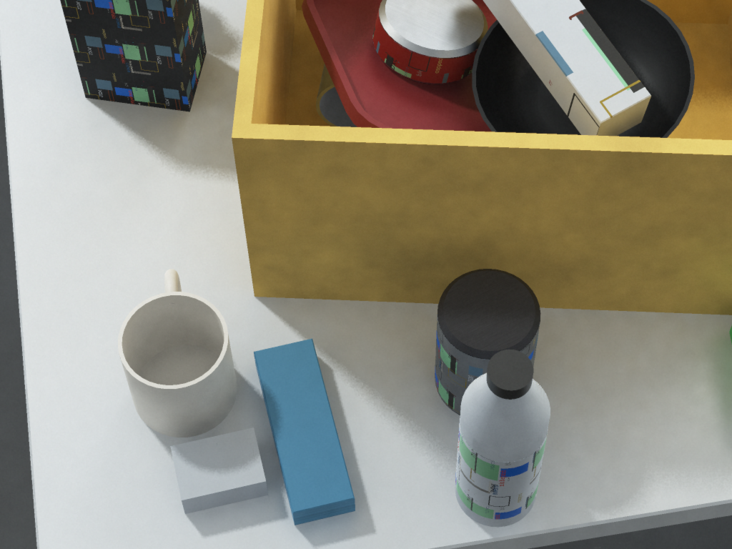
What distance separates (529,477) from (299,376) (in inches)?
8.01

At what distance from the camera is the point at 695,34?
4.915ft

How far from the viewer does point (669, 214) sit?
1.241m

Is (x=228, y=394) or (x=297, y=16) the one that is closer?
(x=228, y=394)

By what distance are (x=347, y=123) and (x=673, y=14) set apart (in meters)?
0.301

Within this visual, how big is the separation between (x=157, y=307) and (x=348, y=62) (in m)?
0.234

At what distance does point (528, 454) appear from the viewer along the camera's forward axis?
1.175m

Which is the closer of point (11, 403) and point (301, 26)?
point (301, 26)

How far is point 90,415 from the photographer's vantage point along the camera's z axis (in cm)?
132.6

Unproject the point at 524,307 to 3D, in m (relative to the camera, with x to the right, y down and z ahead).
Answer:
(0.113, 0.024, 1.242)

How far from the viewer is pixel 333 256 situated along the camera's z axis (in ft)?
4.317

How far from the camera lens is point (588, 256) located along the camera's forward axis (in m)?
1.296

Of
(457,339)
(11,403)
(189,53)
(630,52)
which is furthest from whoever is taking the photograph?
(11,403)

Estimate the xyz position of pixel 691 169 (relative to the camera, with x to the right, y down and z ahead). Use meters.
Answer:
(0.224, -0.072, 1.190)

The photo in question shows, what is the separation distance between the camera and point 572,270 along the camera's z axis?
1315mm

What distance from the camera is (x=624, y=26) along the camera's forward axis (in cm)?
132.3

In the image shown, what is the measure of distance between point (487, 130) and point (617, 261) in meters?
0.139

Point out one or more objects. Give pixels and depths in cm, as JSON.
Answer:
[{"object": "bottle", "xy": [501, 441], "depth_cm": 115.4}, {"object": "block", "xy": [304, 432], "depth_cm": 128.9}]
